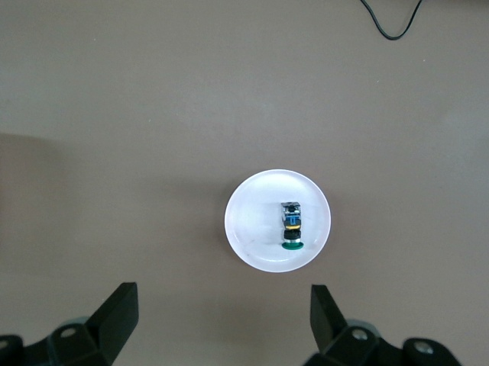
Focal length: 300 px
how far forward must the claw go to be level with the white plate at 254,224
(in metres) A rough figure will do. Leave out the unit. 0.36
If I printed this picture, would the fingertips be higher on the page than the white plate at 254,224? no
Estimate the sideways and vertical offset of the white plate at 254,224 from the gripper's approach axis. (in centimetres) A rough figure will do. 3 to the right, 6 down
